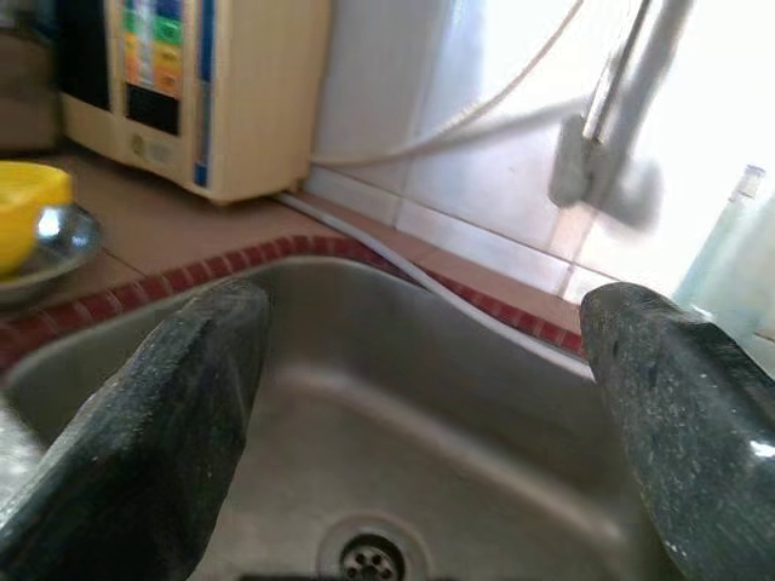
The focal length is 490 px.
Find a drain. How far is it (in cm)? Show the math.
Position in the image: (372, 557)
Endpoints: (340, 557), (402, 557)
Size in the image = 402 − 340 = 62 px
Actual size ≈ 4.9 cm
Distance from the camera = focal length × actual size ÷ size in the image = 490 × 4.9 ÷ 62 = 38.7 cm
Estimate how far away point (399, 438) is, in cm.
46.6
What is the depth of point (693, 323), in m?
0.076
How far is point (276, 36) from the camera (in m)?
0.417
